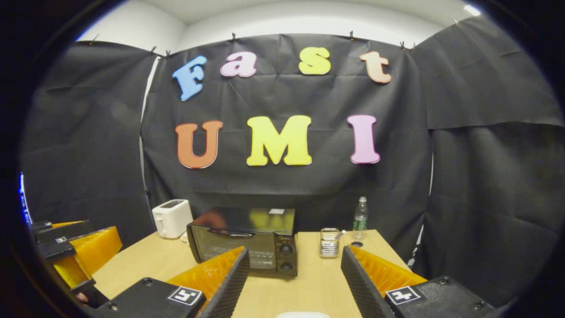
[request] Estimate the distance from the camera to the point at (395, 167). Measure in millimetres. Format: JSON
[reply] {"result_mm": 934}
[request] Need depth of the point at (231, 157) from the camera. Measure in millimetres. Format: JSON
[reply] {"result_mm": 1008}
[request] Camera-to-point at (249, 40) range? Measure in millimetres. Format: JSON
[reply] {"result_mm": 1021}
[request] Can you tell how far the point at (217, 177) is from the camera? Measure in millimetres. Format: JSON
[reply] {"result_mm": 1001}
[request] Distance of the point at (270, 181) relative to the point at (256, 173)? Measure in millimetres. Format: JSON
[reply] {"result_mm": 91}
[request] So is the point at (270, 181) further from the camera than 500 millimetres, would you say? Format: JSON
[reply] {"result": true}
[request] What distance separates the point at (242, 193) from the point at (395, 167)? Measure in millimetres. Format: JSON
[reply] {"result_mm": 891}
